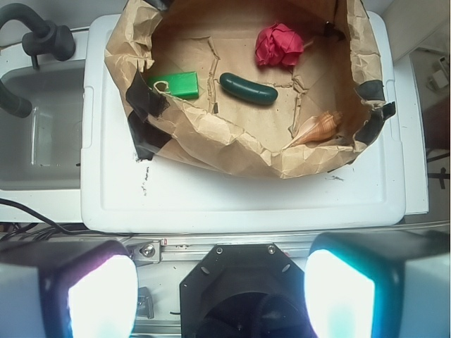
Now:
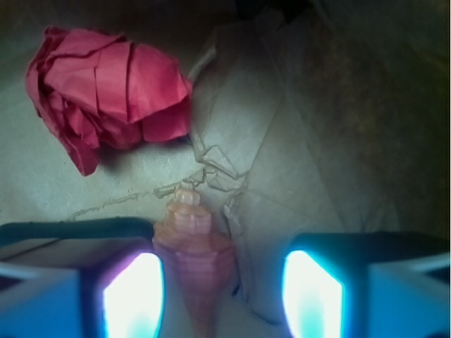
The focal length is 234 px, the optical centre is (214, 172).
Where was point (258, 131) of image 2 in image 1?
[318, 76]
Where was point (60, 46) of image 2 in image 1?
[277, 26]
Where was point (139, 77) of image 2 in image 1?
[293, 41]
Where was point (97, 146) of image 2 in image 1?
[272, 56]
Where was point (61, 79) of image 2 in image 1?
[275, 35]
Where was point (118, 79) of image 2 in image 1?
[289, 40]
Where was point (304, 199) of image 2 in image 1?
[326, 106]
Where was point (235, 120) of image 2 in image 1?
[311, 70]
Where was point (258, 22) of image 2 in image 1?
[331, 39]
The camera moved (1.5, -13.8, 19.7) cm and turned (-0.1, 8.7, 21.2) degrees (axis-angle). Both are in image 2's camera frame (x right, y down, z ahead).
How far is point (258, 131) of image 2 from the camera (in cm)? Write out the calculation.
Match in image 1: (318, 76)
Lens distortion: small
With the camera's turn undone = (318, 76) rotated by (0.1, -8.7, -21.2) degrees = (239, 56)
Disparity in y = 56 - 131 = -75 px
Pixels from centre = 56 - 172 = -116 px
Depth = (focal length * move down - pixels from centre * move ahead) / disparity = (234 * (-13.8) - (-116) * 19.7) / (-75) = (-3229.2 - (-2285.2)) / (-75) = -944 / (-75) = 12.6 cm
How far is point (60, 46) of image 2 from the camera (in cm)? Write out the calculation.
Match in image 1: (277, 26)
Lens distortion: too large to triangulate
Depth by eye ≈ 6.5 cm
